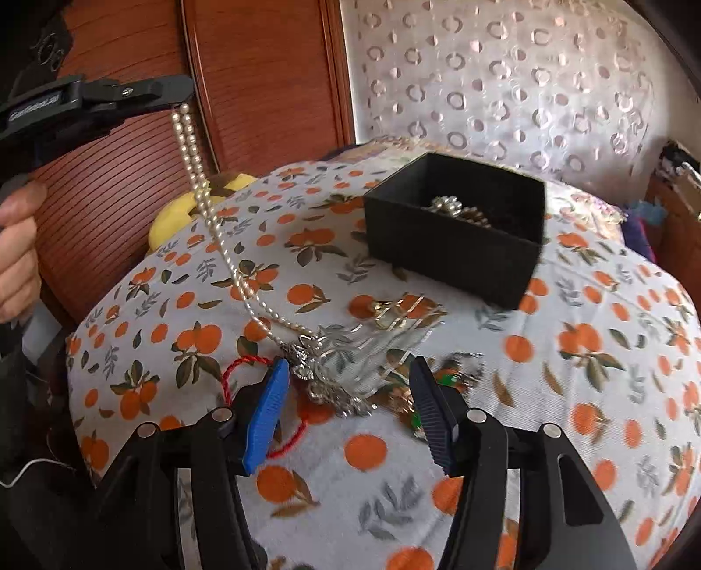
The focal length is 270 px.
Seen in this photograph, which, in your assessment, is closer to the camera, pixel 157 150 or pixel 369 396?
pixel 369 396

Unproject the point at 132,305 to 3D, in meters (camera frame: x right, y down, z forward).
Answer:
(-0.234, 0.010, 0.222)

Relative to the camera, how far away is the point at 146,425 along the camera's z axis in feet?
0.198

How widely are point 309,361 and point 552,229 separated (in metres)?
0.277

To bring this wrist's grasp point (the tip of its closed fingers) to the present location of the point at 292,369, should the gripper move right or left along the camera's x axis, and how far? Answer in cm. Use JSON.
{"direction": "left", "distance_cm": 3.5}

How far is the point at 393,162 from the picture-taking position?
3.469ft

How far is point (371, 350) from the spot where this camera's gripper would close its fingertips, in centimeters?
3.5

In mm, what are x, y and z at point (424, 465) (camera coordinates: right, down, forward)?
(37, 83, 110)

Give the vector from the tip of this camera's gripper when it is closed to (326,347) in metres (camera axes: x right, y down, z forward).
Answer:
(-0.015, -0.005, 0.038)

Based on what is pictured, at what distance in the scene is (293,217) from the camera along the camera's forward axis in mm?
288

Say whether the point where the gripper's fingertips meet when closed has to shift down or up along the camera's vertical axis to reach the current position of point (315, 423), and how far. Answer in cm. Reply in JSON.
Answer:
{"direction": "down", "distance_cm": 3.2}

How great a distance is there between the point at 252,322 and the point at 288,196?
0.681ft

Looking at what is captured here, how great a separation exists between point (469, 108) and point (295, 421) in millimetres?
2134

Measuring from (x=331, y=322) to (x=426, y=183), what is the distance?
0.181 m

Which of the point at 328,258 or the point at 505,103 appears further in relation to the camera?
the point at 505,103

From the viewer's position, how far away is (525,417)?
11.5 cm

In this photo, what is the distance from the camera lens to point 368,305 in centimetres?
18.6

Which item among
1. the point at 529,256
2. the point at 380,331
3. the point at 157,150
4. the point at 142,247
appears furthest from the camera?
the point at 142,247

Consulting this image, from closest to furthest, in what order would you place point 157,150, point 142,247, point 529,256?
point 529,256
point 157,150
point 142,247

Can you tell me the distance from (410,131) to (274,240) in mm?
2100

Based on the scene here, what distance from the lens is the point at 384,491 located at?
0.103 meters

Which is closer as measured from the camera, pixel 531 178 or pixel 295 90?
pixel 531 178

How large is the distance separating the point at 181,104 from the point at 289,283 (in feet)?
0.510

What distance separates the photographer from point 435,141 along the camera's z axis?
179.1 cm

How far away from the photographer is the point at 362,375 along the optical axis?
0.492 ft

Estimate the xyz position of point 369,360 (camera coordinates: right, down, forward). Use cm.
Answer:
(1.2, 3.8, 15.6)

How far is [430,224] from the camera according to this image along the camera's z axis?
164 mm
